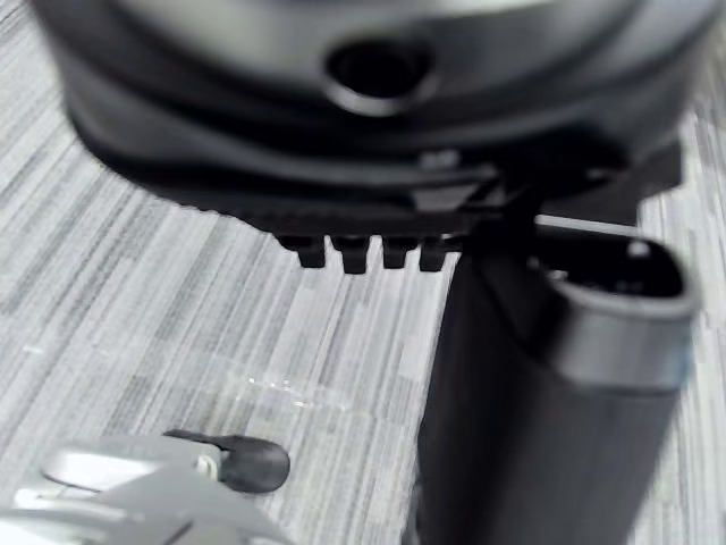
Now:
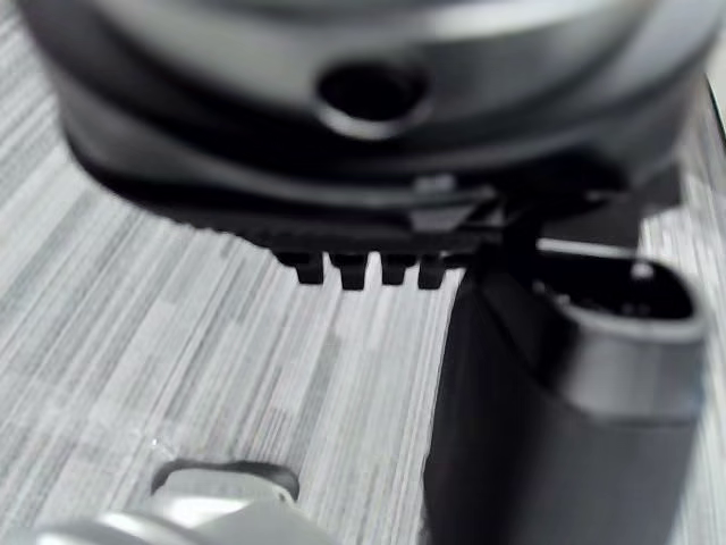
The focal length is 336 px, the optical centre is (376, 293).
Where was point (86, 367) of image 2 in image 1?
[252, 349]
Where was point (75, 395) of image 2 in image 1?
[246, 373]
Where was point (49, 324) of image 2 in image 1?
[219, 312]
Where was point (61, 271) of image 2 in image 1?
[224, 268]
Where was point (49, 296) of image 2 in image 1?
[216, 289]
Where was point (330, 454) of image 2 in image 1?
hidden
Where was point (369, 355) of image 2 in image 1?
hidden
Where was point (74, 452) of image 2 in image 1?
[249, 421]
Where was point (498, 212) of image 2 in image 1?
on the gripper
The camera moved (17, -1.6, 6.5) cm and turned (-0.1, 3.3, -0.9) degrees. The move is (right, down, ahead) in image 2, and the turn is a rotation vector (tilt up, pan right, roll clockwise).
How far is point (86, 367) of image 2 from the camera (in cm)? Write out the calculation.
Same point in image 1: (252, 349)
Lens distortion: small
Without the rotation = (252, 349) rotated by (0.1, -3.3, 0.9) degrees = (229, 348)
Shift in x = 229 - 86 = 143 px
Pixels from centre = 229 - 376 = -147 px
Depth = (focal length · move right - pixels from centre · move ahead) / shift = (336 · 17 - (-147) · 6.5) / 143 = (5712 - (-955.5)) / 143 = 6667.5 / 143 = 46.6 cm
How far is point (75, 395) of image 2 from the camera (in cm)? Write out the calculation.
Same point in image 1: (246, 373)
Lens distortion: small
Without the rotation = (246, 373) rotated by (0.1, -3.3, 0.9) degrees = (222, 372)
Shift in x = 222 - 75 = 147 px
Pixels from centre = 222 - 376 = -154 px
Depth = (focal length · move right - pixels from centre · move ahead) / shift = (336 · 17 - (-154) · 6.5) / 147 = (5712 - (-1001)) / 147 = 6713 / 147 = 45.7 cm
